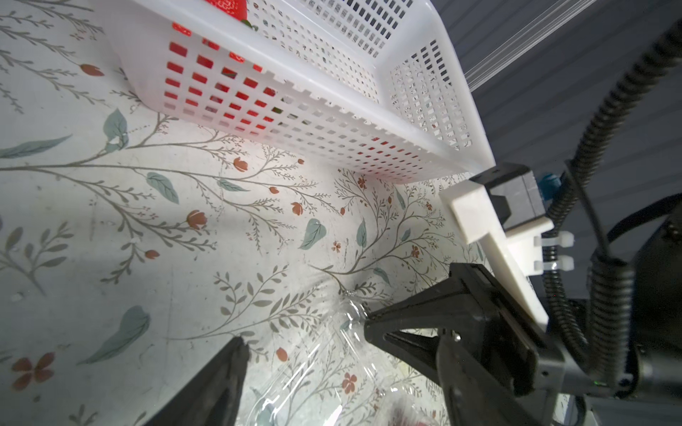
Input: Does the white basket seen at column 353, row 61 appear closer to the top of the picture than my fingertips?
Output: Yes.
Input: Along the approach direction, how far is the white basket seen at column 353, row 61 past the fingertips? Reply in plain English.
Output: About 34.0 cm, forward only.
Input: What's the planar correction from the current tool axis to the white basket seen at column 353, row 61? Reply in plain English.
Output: It's 1.9 cm to the right and 11.6 cm up.
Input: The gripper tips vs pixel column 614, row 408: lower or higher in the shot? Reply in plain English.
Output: The gripper tips are higher in the shot.
